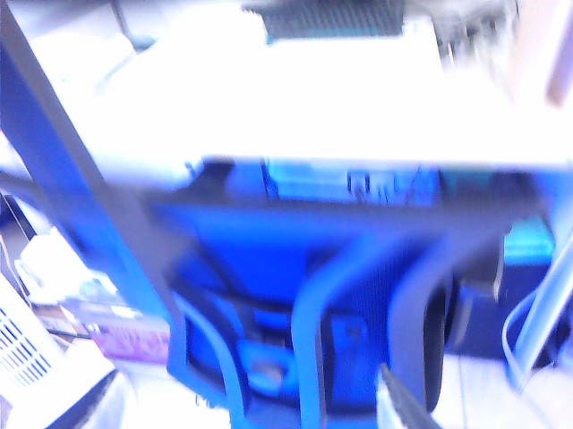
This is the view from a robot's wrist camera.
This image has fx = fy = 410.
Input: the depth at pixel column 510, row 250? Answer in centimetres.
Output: approx. 85.8 centimeters
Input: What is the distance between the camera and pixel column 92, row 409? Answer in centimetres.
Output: approx. 8.0 centimeters
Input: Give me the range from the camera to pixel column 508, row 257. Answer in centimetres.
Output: approx. 86.0 centimeters
